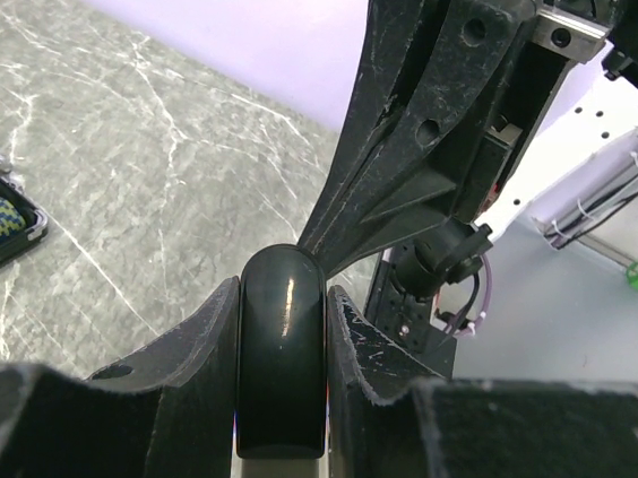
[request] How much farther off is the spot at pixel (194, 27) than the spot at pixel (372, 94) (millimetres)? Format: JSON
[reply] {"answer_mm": 579}
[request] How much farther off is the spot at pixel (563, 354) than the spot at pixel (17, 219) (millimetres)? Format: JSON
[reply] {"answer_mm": 218}
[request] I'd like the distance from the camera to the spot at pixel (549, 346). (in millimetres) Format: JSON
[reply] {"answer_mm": 632}
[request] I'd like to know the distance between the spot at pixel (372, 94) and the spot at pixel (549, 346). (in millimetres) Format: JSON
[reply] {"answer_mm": 601}
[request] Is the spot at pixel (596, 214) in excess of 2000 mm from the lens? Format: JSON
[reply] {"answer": false}
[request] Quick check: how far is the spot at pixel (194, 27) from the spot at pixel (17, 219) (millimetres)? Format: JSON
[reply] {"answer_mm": 472}
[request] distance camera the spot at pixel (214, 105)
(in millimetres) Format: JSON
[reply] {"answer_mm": 685}
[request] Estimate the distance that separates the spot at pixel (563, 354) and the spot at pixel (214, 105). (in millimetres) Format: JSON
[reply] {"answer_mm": 634}
